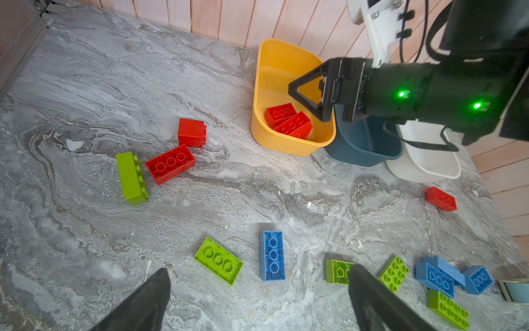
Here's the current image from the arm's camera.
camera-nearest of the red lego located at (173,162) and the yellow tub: The red lego
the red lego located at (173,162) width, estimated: 0.037 m
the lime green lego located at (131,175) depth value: 0.249 m
